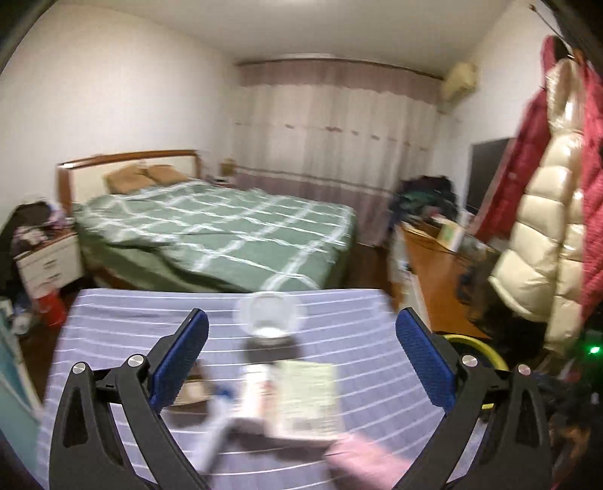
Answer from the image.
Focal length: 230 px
Question: At which pixel can you see a pale box, and how far away, in feet?
Answer: (307,400), 0.8 ft

Question: At which pixel can you see a green quilt, and how far away, in feet?
Answer: (226,234), 4.1 ft

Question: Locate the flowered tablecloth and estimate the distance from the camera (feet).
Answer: I don't see the flowered tablecloth anywhere in the frame.

